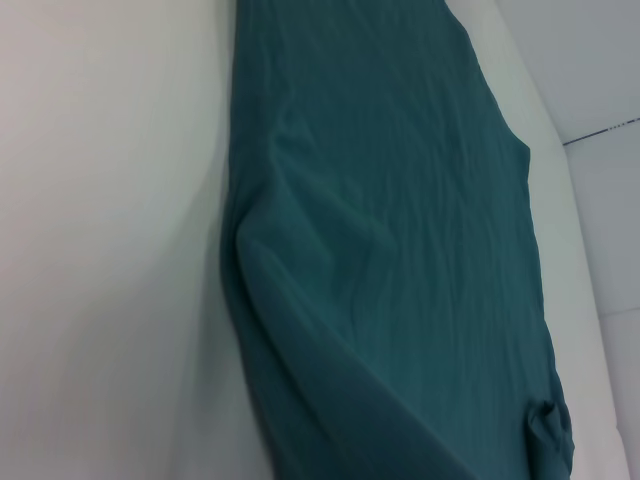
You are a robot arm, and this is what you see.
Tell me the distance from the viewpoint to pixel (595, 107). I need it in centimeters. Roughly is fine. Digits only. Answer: 113
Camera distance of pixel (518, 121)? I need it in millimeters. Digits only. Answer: 871
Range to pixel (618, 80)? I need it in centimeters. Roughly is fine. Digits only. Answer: 108
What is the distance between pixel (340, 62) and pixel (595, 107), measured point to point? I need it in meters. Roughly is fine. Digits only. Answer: 0.91
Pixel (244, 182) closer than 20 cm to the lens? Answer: no
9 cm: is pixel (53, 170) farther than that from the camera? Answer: yes
